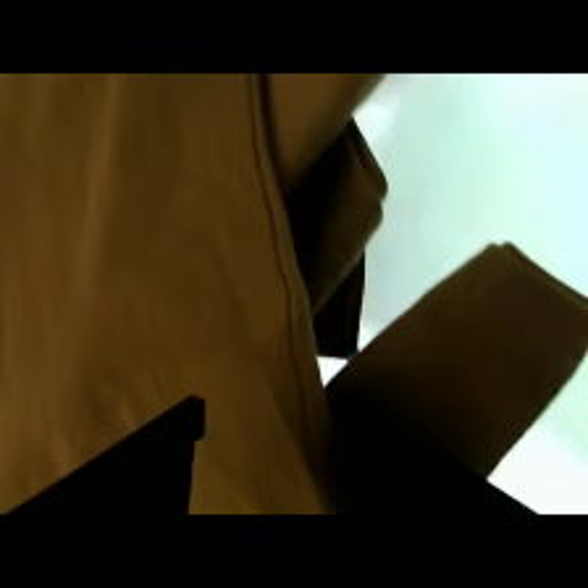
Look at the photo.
is the surface at (198, 400) closer than 10 centimetres to the camera
Answer in JSON. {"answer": false}
